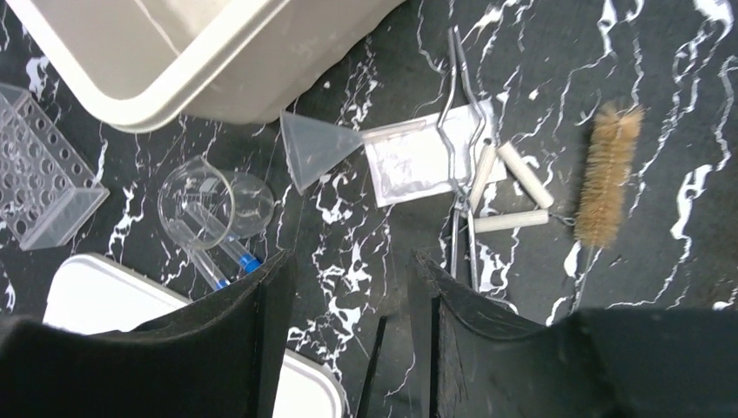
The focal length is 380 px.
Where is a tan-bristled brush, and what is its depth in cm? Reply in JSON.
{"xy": [616, 131], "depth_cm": 24.0}
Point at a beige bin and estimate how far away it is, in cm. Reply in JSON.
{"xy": [218, 60], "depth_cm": 16.3}
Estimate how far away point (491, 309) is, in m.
0.085
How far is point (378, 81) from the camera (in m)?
0.291
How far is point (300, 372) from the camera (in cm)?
30.2
